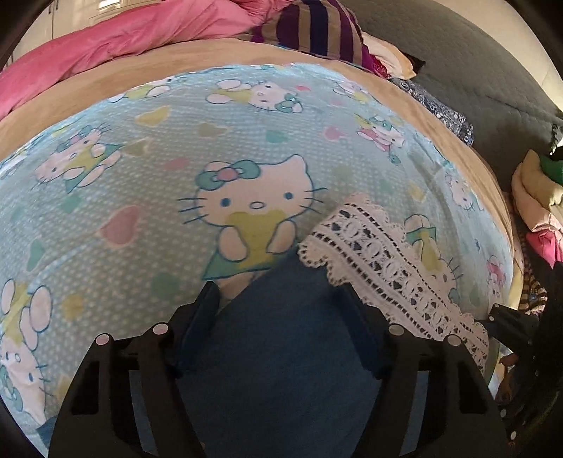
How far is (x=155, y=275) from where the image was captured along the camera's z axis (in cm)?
10.7

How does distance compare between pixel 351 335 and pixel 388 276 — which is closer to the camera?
pixel 351 335

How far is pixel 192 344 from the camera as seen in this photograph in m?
0.071

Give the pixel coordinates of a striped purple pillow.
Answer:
[316, 28]

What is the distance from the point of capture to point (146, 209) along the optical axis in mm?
126

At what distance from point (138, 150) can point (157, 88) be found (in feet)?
0.422

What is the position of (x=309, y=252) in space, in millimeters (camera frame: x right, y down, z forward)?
(17, 11, 121)

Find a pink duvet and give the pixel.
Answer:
(116, 42)

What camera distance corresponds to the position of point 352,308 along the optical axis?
8.8 centimetres

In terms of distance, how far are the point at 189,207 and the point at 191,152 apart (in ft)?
0.184

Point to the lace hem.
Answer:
[383, 267]

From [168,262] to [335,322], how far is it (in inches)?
3.89

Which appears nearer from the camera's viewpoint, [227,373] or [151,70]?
[227,373]

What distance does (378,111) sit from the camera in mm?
315

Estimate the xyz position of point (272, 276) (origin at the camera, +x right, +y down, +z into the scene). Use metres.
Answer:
(-0.004, 0.023, 0.112)

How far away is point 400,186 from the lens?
20.2 centimetres

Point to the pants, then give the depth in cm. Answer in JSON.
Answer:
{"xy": [281, 352], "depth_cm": 9.3}

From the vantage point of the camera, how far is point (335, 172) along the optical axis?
0.184 meters

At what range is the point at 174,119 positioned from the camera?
6.93 inches

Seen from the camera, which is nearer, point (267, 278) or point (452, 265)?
point (267, 278)

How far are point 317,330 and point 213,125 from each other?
0.189 meters
